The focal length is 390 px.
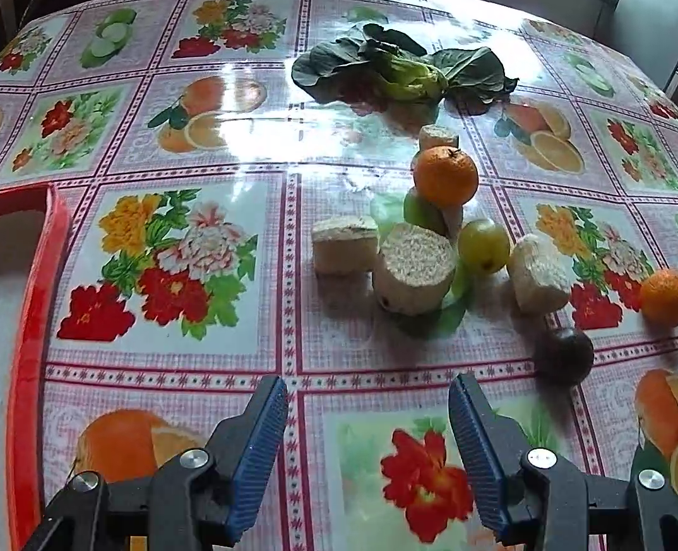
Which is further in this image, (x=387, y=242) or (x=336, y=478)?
(x=387, y=242)

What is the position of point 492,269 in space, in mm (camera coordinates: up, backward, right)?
(3, -170, 70)

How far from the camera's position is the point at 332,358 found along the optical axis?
15.0cm

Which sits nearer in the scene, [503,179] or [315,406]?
[315,406]

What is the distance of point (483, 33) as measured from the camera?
0.331 metres

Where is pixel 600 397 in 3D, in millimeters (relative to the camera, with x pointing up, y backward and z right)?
(-57, -145, 121)

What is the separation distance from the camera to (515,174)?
0.232 m

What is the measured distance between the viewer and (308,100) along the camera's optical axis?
0.836ft

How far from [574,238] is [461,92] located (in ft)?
0.476

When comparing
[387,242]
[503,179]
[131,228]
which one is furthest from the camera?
[503,179]

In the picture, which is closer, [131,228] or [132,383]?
[132,383]

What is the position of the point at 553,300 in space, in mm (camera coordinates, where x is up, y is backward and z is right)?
(-11, -152, 94)

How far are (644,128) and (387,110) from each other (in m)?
0.284

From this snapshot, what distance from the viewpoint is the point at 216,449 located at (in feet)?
0.266

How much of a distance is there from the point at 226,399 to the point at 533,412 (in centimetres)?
12.3

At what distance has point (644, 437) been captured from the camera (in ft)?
0.432

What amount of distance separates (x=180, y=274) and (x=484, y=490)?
0.488 ft

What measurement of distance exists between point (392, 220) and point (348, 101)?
0.378 ft

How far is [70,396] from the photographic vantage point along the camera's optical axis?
12.8cm

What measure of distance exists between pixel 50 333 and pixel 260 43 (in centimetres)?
27.0

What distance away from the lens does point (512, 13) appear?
36.9cm

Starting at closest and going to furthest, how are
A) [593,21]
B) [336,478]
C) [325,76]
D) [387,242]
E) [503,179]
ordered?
[336,478]
[387,242]
[503,179]
[325,76]
[593,21]

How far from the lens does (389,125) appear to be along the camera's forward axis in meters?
0.246
